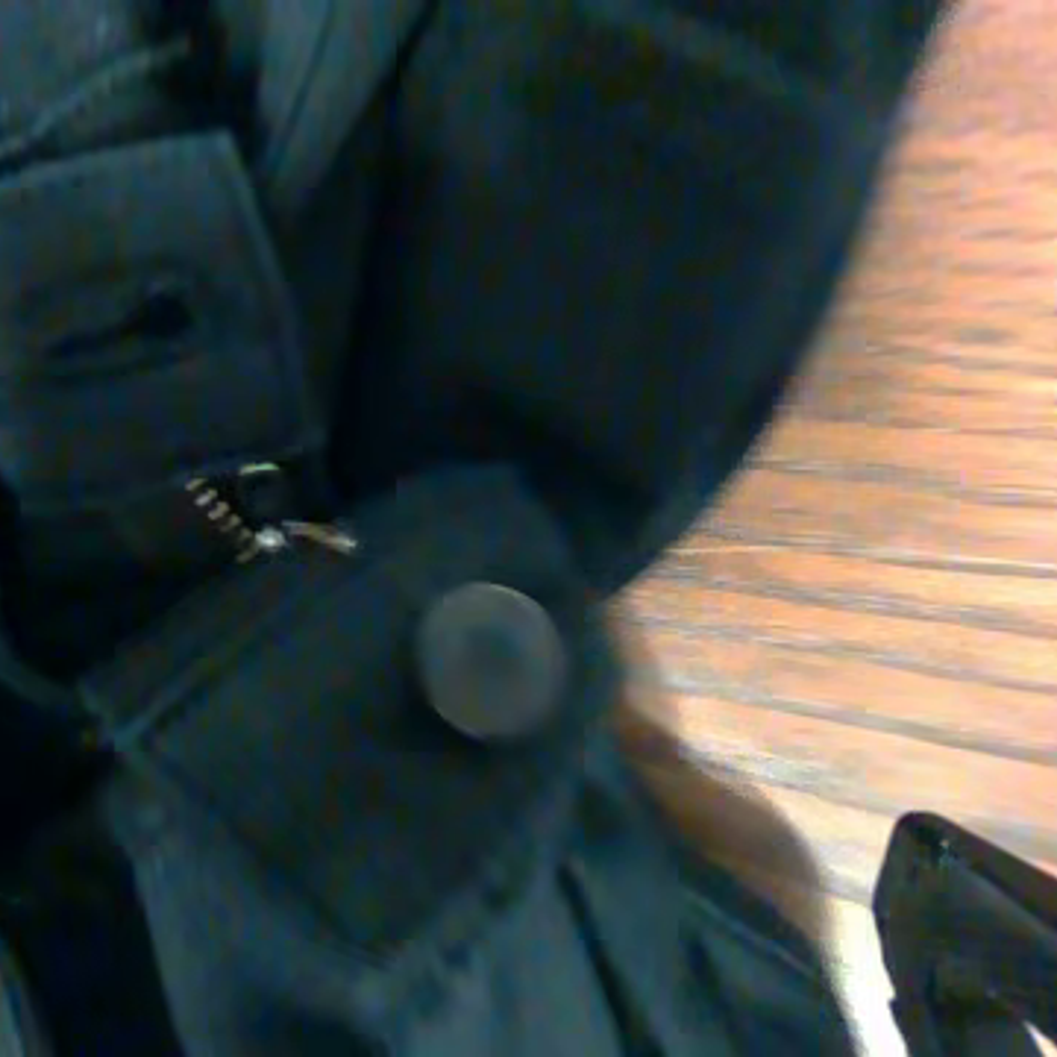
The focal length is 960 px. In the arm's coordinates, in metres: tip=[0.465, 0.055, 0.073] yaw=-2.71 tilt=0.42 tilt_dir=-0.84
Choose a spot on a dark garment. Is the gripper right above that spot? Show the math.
Dark garment: at (124, 259)
Spot straight below the gripper: (403, 837)
Error right in the picture ≈ -0.035 m
Error up in the picture ≈ 0.065 m
Picture right, in the arm's axes = (cos(yaw), sin(yaw)) = (cos(-2.71), sin(-2.71)) = (-0.908, -0.418)
Picture up, in the arm's axes = (-sin(yaw), cos(yaw)) = (0.418, -0.908)
Move = error right × picture right + error up × picture up = -0.035 × (-0.908, -0.418) + 0.065 × (0.418, -0.908) = (0.059, -0.044) m
Goal = tip + move = (0.465, 0.055) + (0.059, -0.044) = (0.524, 0.011) m
Distance to move = √(0.059² + (-0.044)²) = 0.074 m
Lined up (within 0.02 m)? 0.074 ≥ 0.02, so no
